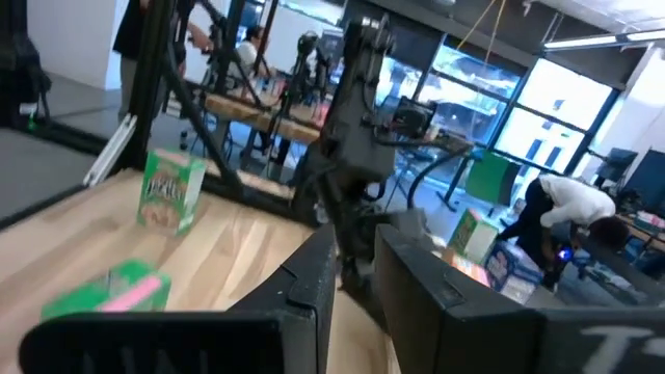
To back away from the blue box at [513, 270], should the gripper move toward the left or right side of the image?
(A) left (B) right

A

From the camera's own point of view, is the green box at [174, 175] toward its left or right?
(A) left (B) right

A

